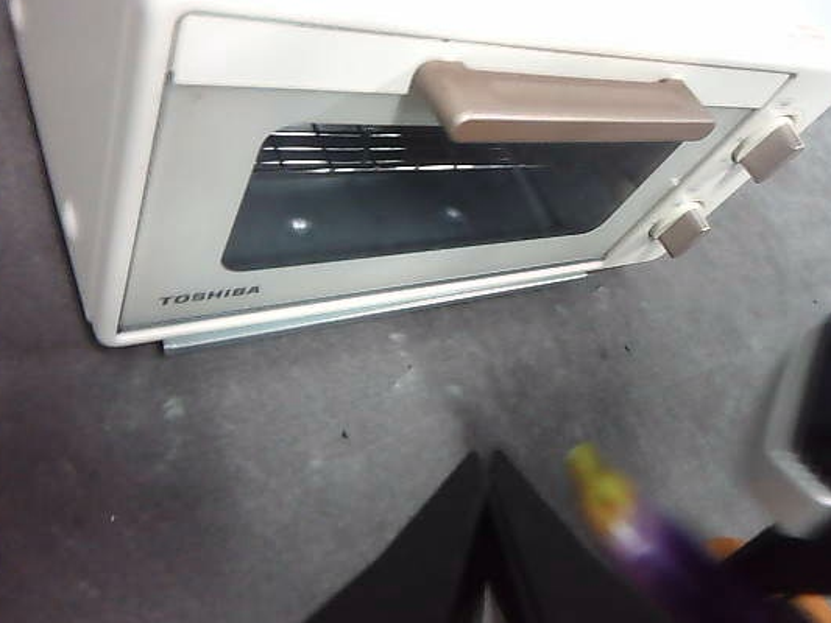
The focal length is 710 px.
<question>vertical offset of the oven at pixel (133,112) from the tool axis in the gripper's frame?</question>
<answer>It's 5.0cm up in the gripper's frame.</answer>
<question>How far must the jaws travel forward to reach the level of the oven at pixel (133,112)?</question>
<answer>Close to 10.6cm.</answer>
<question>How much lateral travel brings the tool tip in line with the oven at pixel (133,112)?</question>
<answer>For the oven at pixel (133,112): 10.3cm left.</answer>
